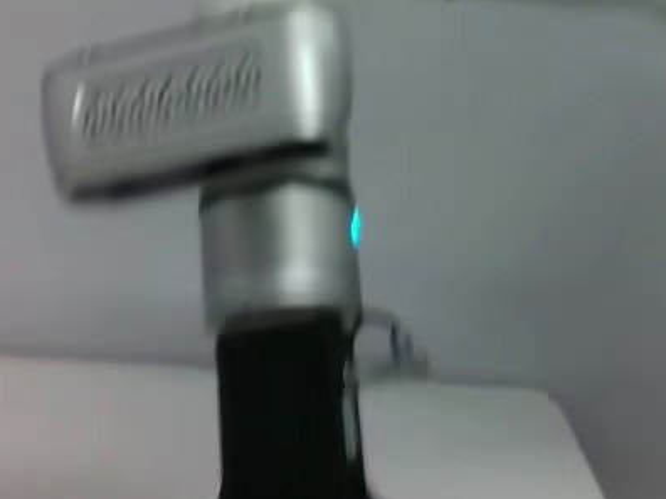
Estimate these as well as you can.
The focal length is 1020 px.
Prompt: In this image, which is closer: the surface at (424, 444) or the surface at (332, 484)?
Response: Looks like the surface at (332, 484).

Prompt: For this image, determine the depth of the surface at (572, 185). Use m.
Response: 0.805 meters from the camera.

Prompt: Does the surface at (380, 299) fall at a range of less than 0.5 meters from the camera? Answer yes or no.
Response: no

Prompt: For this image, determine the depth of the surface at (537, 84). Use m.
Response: About 0.785 meters from the camera.

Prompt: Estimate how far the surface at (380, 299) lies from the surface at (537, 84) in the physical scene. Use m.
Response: It's about 0.211 meters.

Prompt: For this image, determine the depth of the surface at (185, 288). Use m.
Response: Maybe 0.836 meters.

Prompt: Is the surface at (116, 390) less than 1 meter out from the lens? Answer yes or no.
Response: yes

